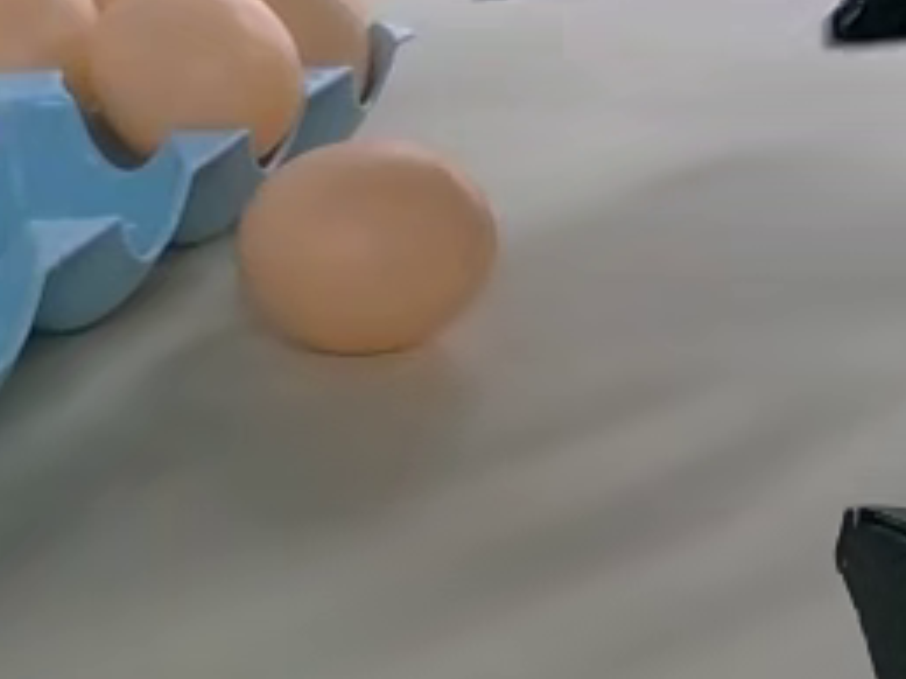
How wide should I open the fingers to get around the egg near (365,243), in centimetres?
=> approximately 5.0 centimetres
